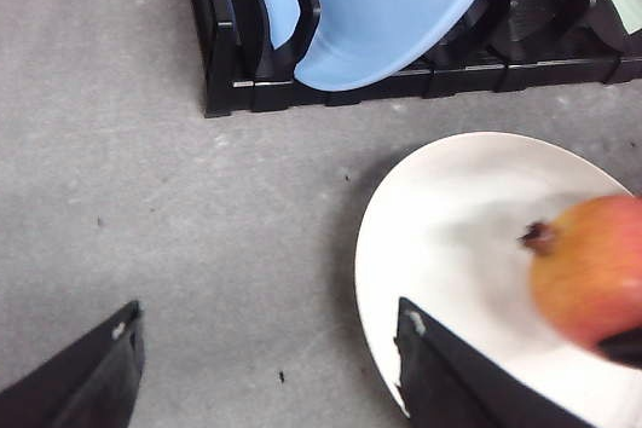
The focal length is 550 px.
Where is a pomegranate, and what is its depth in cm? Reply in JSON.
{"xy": [586, 264], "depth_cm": 24.9}
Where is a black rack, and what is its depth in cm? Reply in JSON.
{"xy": [543, 25], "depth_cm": 36.6}
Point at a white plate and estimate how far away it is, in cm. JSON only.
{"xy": [446, 215], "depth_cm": 33.3}
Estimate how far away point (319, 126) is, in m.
0.352
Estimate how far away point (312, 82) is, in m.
0.319
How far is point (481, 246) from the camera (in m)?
0.330
